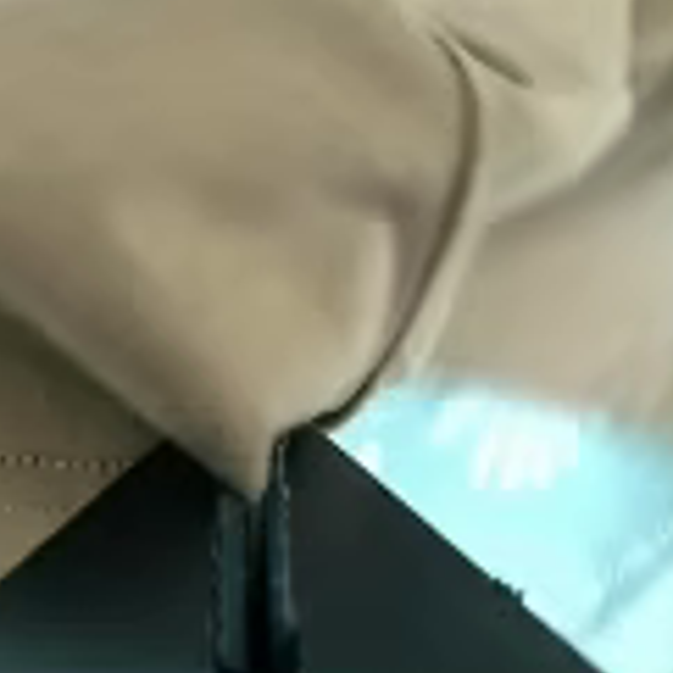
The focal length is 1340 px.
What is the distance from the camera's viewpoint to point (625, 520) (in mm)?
526

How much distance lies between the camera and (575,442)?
1.626 ft

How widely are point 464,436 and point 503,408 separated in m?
0.02

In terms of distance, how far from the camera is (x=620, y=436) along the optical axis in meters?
0.52

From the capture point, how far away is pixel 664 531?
0.55 meters

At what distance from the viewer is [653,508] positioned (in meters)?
0.54

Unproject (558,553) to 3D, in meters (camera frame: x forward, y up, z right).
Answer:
(0.495, -0.078, 0.080)

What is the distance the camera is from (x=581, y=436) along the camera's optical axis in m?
0.50

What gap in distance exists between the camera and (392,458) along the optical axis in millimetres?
420

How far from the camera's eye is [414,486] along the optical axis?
16.96 inches

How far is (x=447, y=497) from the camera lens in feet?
1.46

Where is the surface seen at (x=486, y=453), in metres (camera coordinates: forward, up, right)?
(0.457, -0.039, 0.050)

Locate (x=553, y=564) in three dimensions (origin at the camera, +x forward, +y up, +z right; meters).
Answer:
(0.494, -0.082, 0.078)
